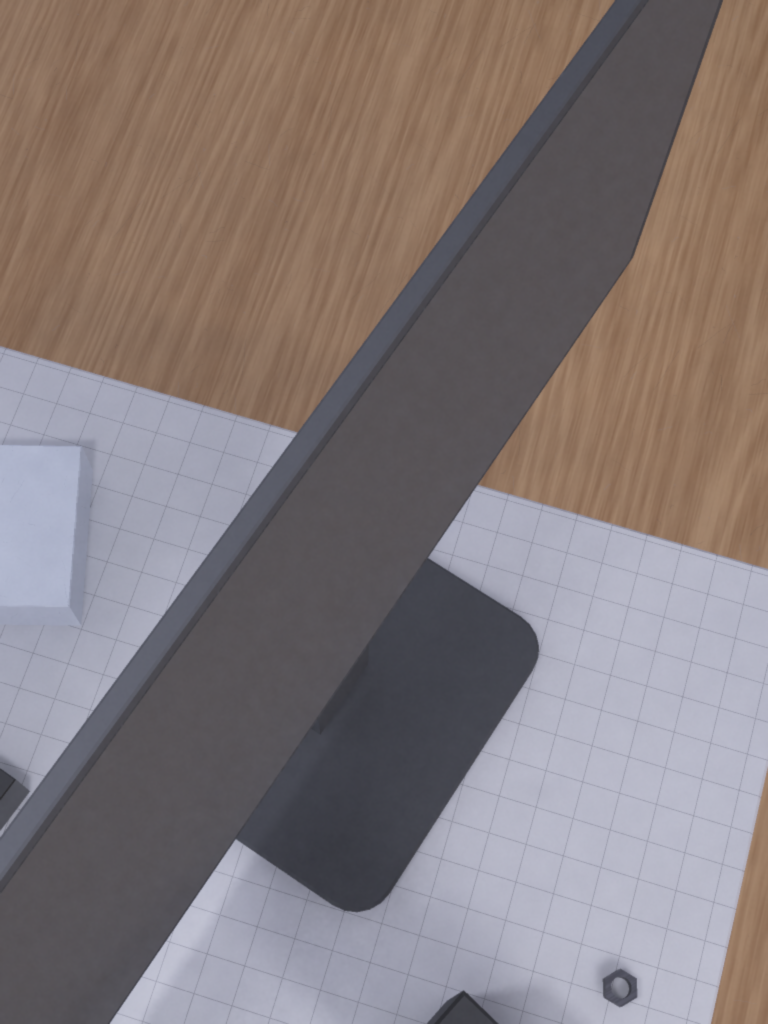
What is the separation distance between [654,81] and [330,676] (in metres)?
0.339

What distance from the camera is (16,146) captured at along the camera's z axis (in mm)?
1867

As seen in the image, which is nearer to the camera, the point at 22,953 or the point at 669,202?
the point at 22,953

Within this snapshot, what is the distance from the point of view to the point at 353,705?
996mm

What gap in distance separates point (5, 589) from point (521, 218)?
0.505m

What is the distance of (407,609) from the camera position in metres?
1.017

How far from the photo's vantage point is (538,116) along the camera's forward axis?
0.556 metres

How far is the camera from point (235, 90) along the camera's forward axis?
6.230 feet

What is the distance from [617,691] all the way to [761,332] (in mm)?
902

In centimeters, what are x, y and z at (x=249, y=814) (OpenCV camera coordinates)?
(-7.2, 16.2, 83.7)

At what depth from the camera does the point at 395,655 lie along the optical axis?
3.304ft

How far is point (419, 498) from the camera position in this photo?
754 mm

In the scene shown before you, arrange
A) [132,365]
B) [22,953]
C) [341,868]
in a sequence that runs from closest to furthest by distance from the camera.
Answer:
[22,953] < [341,868] < [132,365]

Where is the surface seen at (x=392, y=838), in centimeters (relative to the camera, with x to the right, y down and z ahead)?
(0.5, 20.3, 96.8)

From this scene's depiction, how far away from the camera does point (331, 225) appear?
1.840 m

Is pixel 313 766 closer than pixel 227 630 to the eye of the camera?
No

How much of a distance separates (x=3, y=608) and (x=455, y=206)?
40.17 inches

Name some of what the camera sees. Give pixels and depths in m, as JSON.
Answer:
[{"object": "monitor", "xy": [347, 571], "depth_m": 0.690}]
